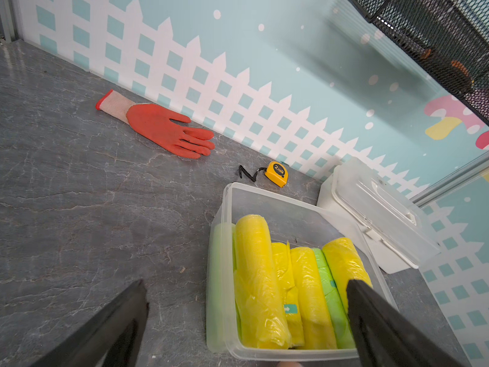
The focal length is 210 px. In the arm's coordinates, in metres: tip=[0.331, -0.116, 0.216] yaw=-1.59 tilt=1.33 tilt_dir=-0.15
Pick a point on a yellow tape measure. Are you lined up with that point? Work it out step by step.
Yellow tape measure: pixel (275, 169)
Where the gripper would land, going straight down: (152, 362)
Offset right in the image ≈ 0.179 m
Offset up in the image ≈ 0.355 m
Image right, in the arm's axes = (cos(yaw), sin(yaw)) = (cos(-1.59), sin(-1.59)) = (-0.019, -1.000)
Image up, in the arm's axes = (-sin(yaw), cos(yaw)) = (1.000, -0.019)
Move = offset right * image right + offset up * image up = 0.179 * (-0.019, -1.000) + 0.355 * (1.000, -0.019) = (0.352, -0.186) m
New position = tip + move = (0.331, -0.116) + (0.352, -0.186) = (0.683, -0.302) m
Length of the move = sqrt(0.352^2 + (-0.186)^2) = 0.398 m
Lined up (within 0.02 m)? 0.398 >= 0.02, so no
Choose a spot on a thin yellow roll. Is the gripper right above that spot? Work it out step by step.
Thin yellow roll: pixel (283, 267)
Where the gripper would land, going straight down: (152, 362)
Offset right in the image ≈ 0.150 m
Offset up in the image ≈ 0.108 m
Image right, in the arm's axes = (cos(yaw), sin(yaw)) = (cos(-1.59), sin(-1.59)) = (-0.019, -1.000)
Image up, in the arm's axes = (-sin(yaw), cos(yaw)) = (1.000, -0.019)
Move = offset right * image right + offset up * image up = 0.150 * (-0.019, -1.000) + 0.108 * (1.000, -0.019) = (0.105, -0.152) m
New position = tip + move = (0.331, -0.116) + (0.105, -0.152) = (0.436, -0.268) m
Length of the move = sqrt(0.105^2 + (-0.152)^2) = 0.185 m
Lined up (within 0.02 m)? 0.185 >= 0.02, so no
